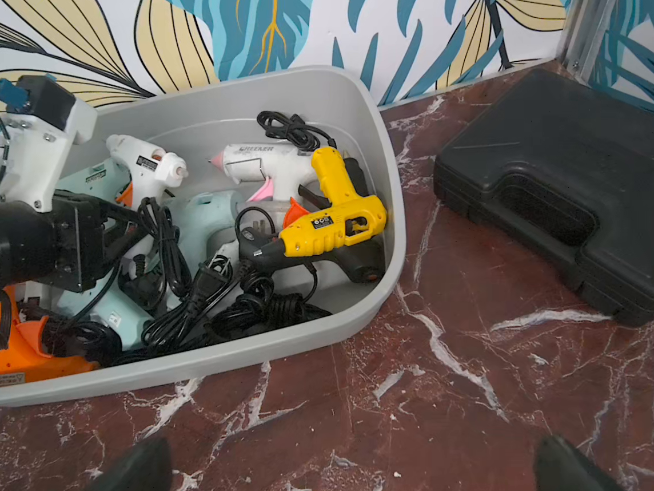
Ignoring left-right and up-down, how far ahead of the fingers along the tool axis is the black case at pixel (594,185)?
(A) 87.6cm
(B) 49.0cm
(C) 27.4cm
(C) 27.4cm
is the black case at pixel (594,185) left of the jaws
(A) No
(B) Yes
(A) No
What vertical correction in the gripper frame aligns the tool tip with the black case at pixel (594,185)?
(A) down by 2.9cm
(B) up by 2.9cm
(A) down by 2.9cm
